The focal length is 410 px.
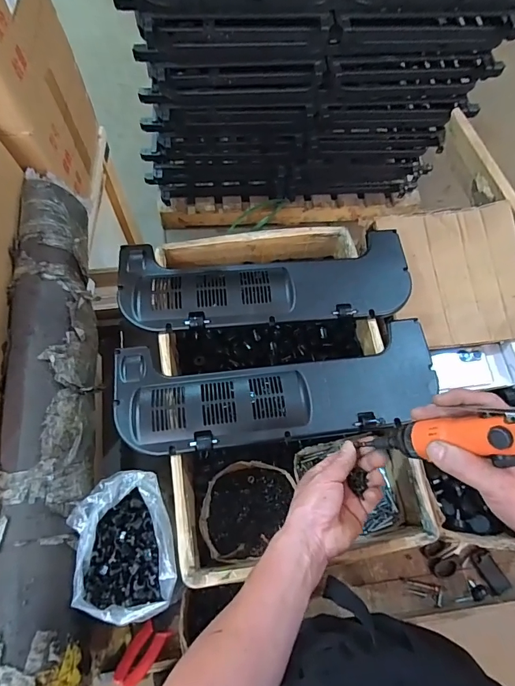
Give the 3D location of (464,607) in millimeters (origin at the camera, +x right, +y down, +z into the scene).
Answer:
(347, 444, 685)

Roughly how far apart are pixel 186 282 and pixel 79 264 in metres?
0.212

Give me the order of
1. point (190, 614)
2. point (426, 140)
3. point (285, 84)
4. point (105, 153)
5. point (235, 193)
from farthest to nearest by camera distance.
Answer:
point (235, 193) → point (426, 140) → point (285, 84) → point (105, 153) → point (190, 614)

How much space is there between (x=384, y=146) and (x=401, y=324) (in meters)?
1.319

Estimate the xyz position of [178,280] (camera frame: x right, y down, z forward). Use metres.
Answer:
(-0.126, -0.100, 0.652)

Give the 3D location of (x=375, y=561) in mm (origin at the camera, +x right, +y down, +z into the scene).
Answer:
(211, 391, 731)

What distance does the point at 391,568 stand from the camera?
2.397 ft

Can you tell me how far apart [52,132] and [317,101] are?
82.4 cm

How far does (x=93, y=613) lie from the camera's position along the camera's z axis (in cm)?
50.7

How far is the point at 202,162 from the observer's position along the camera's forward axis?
1649 mm

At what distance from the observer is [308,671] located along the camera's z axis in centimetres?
37.7

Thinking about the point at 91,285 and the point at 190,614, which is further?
the point at 91,285

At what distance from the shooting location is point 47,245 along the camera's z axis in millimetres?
679

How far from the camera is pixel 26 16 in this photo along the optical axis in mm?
681

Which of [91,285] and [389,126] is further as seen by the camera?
[389,126]

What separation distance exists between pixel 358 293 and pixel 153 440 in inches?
15.34

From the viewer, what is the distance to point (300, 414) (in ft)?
1.909

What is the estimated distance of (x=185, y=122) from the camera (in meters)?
1.298

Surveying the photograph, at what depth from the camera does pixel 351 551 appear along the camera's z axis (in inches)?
21.25

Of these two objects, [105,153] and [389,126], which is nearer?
[105,153]

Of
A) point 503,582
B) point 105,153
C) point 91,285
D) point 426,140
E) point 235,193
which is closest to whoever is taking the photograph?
point 503,582

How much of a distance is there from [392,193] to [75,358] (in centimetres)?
152.9

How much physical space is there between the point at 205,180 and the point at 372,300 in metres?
1.250
